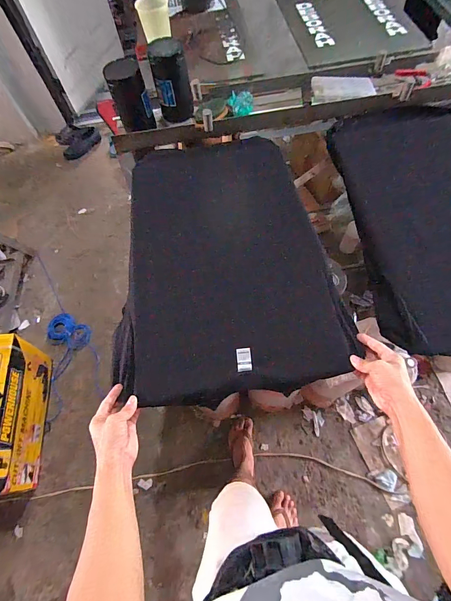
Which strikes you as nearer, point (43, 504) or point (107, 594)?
point (107, 594)

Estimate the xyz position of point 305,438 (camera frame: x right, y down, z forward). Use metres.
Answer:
(0.343, 0.591, 1.349)

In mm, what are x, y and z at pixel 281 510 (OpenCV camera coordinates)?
(213, 803, 1209)

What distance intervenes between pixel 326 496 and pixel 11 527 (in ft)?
4.16

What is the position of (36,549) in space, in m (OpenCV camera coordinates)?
(-0.759, 1.001, 1.272)

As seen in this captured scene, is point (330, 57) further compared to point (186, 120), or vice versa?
point (330, 57)

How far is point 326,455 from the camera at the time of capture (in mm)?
1323

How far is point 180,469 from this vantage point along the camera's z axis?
1.34 metres

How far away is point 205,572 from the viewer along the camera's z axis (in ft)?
1.81

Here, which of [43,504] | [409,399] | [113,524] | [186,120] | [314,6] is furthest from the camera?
[43,504]

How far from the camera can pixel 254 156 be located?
82.5 centimetres

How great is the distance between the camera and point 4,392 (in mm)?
1150

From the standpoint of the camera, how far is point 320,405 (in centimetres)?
138.8

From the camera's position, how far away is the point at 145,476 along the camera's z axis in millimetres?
1323

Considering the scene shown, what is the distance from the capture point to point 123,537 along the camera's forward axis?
1.391 feet

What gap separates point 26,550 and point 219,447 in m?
0.84

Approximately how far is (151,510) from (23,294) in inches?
52.67

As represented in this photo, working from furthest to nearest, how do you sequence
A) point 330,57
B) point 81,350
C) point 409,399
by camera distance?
point 81,350, point 330,57, point 409,399

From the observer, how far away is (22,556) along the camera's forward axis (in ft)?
4.06

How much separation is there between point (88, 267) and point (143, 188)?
4.030ft

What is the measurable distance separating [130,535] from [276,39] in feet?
8.47

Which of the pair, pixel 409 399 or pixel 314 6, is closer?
pixel 409 399

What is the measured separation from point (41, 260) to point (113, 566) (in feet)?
6.20
